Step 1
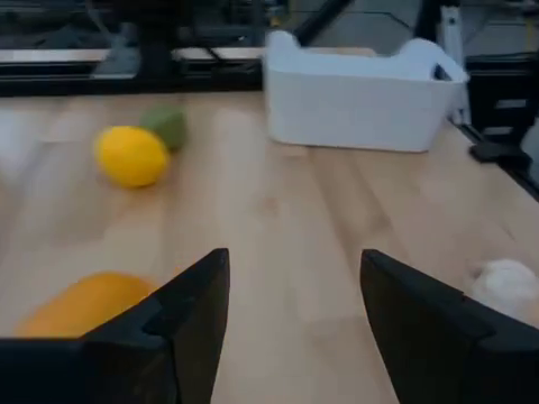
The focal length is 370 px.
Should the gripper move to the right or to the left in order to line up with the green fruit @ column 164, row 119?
left
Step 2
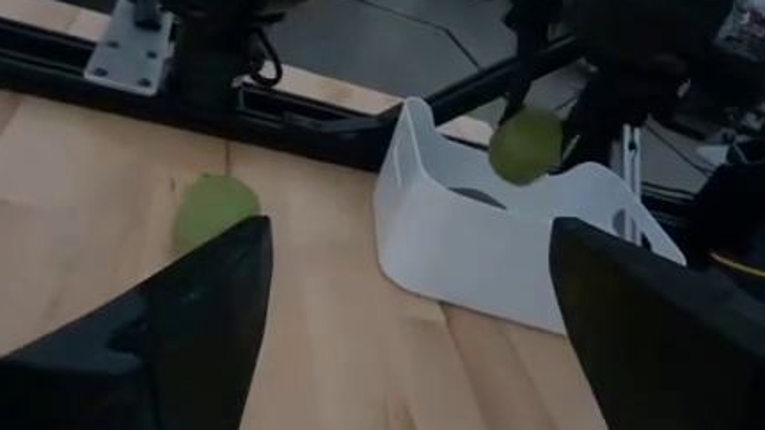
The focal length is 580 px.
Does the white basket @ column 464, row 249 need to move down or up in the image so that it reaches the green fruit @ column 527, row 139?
up
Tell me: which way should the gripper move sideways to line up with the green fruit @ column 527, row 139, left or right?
right
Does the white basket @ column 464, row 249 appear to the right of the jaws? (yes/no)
yes
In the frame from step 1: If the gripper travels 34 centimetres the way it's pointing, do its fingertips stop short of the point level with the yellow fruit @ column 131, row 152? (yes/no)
no
